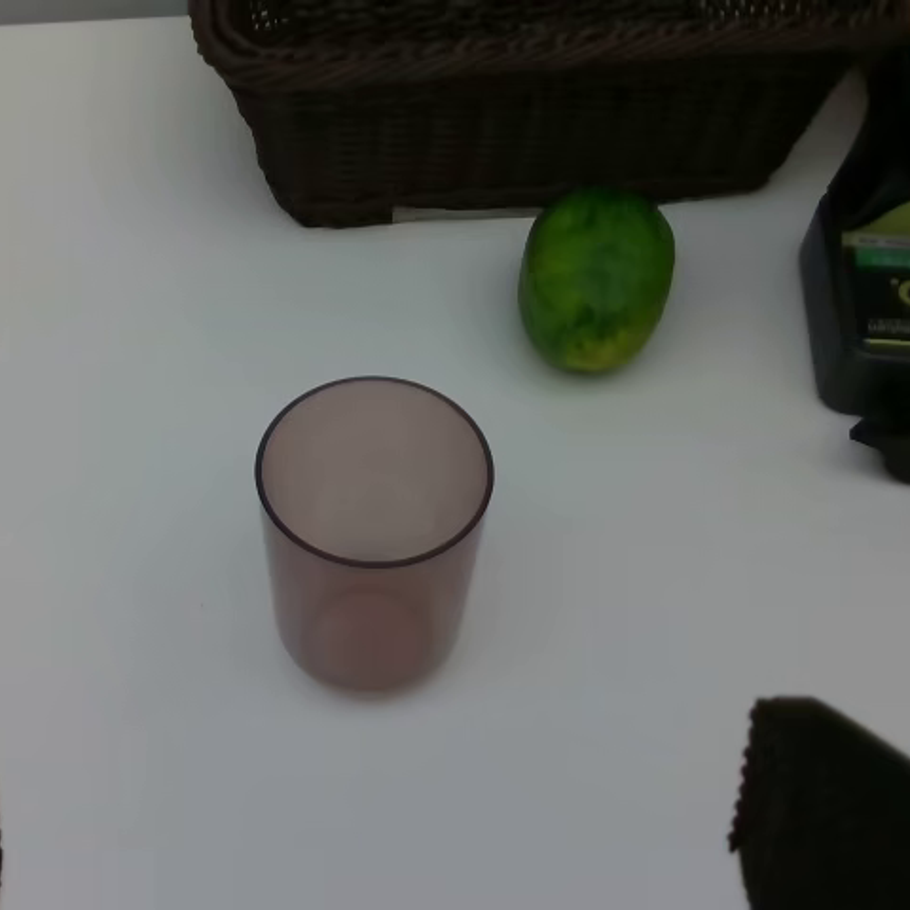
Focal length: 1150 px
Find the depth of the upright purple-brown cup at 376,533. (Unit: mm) 389 millimetres
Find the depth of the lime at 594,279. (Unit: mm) 448 millimetres
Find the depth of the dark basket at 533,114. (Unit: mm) 499 millimetres
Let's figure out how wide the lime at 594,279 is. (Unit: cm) 5.9 centimetres
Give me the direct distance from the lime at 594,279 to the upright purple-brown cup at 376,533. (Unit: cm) 14.2 centimetres
